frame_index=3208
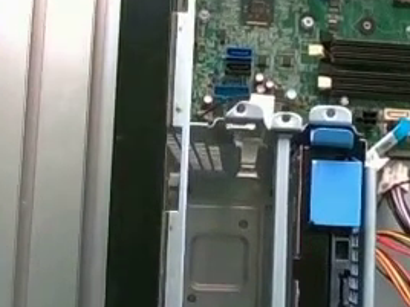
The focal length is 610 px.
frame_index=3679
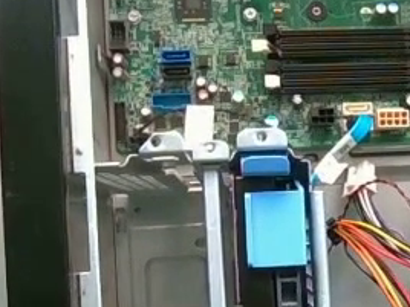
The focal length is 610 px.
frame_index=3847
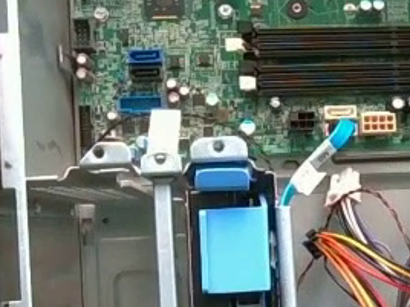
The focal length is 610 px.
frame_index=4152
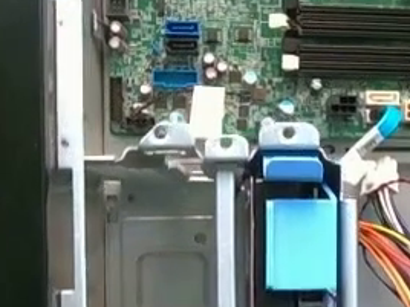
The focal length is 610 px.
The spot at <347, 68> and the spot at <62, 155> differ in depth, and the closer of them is the spot at <62, 155>.
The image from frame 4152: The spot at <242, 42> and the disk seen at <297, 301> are 18 cm apart.
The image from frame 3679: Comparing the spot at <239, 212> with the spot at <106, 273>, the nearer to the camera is the spot at <239, 212>.
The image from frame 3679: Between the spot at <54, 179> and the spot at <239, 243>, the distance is 6 cm.
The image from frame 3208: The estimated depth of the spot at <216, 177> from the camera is 39 cm.
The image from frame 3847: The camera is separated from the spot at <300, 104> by 33 cm.
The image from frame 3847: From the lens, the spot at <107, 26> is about 34 cm away.
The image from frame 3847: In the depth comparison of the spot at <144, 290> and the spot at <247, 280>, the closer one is the spot at <247, 280>.
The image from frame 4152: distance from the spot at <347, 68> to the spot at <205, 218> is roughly 11 cm
